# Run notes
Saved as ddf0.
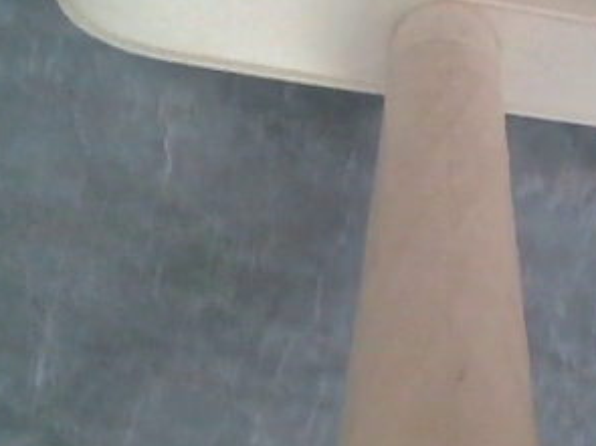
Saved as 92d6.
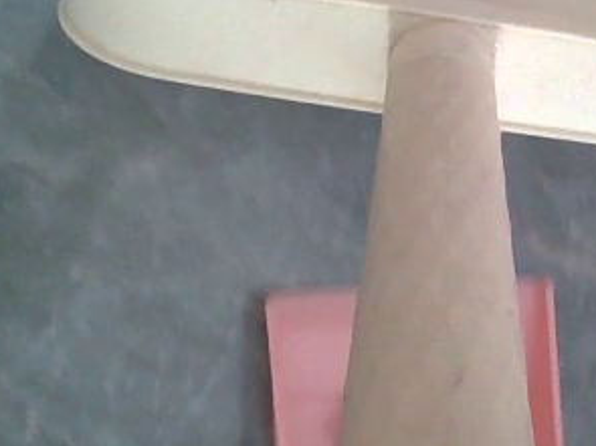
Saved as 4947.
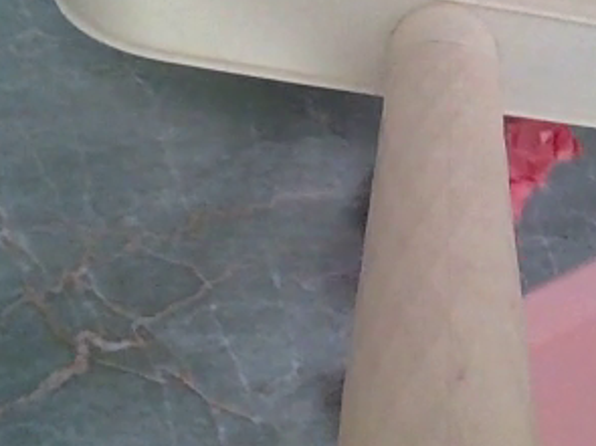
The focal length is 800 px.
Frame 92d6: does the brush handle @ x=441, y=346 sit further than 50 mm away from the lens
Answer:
Yes
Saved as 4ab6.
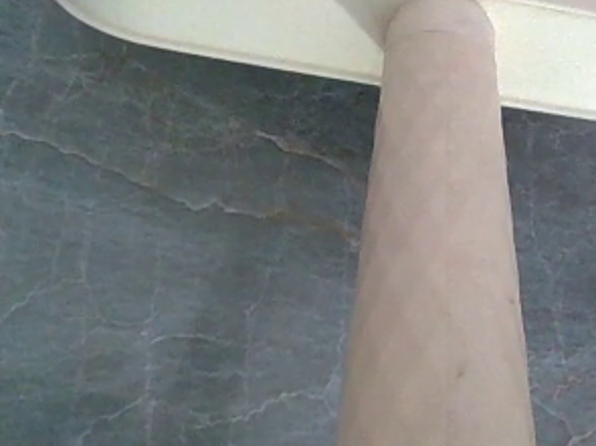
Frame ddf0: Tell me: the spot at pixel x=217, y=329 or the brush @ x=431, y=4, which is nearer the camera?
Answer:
brush @ x=431, y=4
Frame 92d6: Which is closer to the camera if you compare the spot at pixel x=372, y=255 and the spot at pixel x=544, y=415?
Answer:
spot at pixel x=372, y=255
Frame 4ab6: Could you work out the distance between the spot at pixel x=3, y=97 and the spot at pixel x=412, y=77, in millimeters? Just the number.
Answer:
107
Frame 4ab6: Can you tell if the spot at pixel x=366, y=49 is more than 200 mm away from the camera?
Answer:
No
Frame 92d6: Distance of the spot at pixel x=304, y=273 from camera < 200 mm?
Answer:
No
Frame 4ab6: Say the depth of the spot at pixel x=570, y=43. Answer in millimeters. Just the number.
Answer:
142
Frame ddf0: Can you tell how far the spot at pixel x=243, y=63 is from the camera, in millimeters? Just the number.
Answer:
157
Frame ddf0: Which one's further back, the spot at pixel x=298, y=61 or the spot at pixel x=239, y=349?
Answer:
spot at pixel x=239, y=349
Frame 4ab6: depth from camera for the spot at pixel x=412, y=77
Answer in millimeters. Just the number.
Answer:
126
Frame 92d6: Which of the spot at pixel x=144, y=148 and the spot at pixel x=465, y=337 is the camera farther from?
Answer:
spot at pixel x=144, y=148
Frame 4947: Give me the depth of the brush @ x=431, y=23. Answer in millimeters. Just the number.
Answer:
138
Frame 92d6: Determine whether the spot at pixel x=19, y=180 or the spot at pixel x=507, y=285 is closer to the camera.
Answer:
spot at pixel x=507, y=285
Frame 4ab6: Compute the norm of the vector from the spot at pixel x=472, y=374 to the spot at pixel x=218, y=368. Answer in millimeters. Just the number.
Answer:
111
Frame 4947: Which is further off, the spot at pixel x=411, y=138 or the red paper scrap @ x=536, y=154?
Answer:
red paper scrap @ x=536, y=154
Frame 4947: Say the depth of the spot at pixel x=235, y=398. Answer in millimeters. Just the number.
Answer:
198
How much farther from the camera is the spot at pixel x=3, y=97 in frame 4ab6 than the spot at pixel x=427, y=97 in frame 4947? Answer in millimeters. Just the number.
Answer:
69
